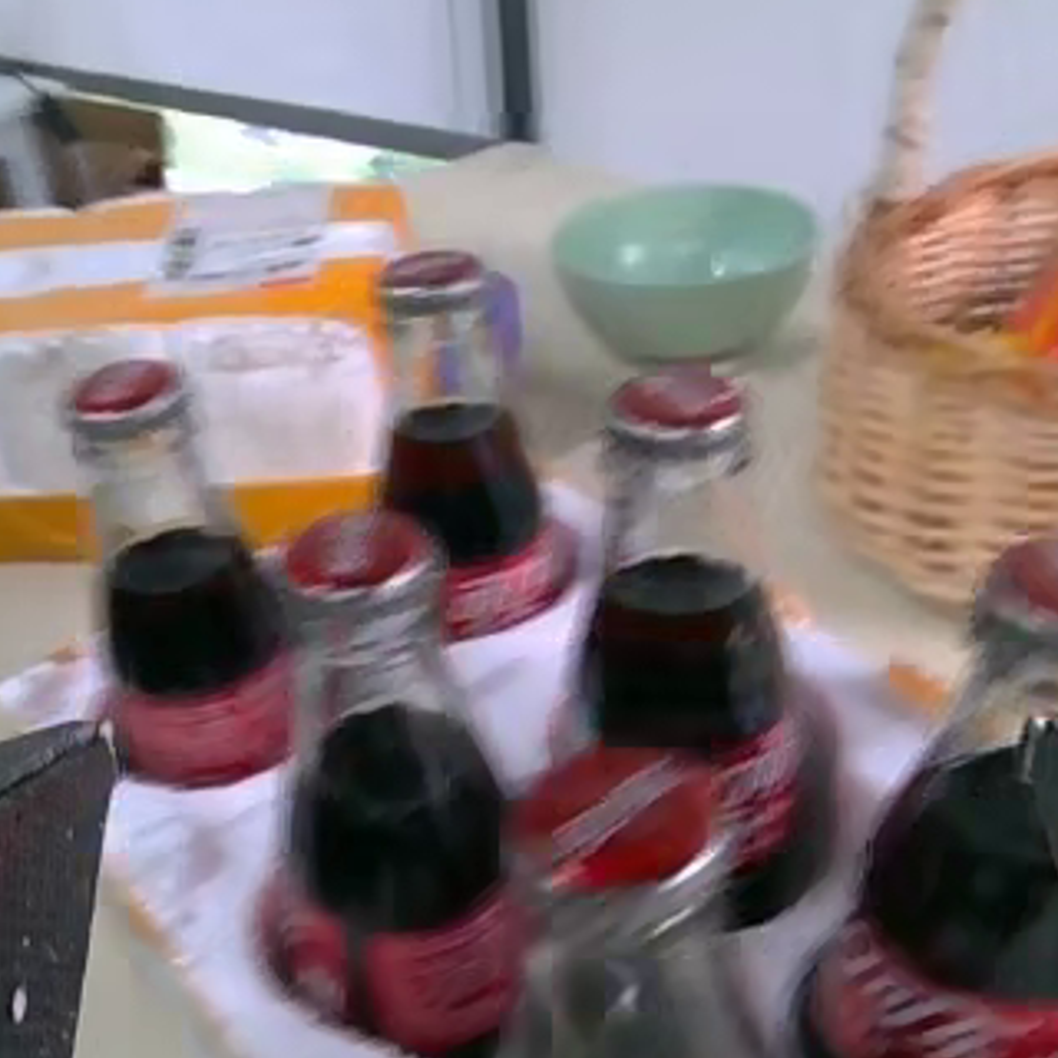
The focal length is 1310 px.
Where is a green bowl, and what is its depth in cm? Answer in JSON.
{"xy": [712, 249], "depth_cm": 65.9}
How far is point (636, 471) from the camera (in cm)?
24.7
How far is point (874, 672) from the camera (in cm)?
29.8
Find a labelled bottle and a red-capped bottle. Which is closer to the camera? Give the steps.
Labelled bottle: at (682, 669), depth ≈ 26.6 cm
Red-capped bottle: at (464, 481), depth ≈ 33.5 cm
Depths: 26.6 < 33.5
Closer: labelled bottle
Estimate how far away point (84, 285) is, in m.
0.549
